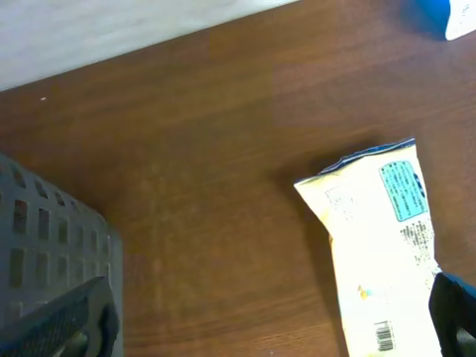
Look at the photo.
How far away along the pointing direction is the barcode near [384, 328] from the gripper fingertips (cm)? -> The barcode near [384, 328] is 14.1 cm ahead.
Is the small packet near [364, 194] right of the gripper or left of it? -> It's right for the small packet near [364, 194].
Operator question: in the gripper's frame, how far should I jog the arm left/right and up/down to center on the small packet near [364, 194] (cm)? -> Shift 9.2 cm right and 8.5 cm down.
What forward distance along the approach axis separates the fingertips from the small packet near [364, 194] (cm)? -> Looks like 21.5 cm.
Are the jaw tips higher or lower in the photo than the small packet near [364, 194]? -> The jaw tips are lower in the photo.
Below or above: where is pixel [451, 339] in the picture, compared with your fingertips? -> In the picture, pixel [451, 339] is below the fingertips.
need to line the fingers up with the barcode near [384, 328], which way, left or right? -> Right, as far as I can tell.
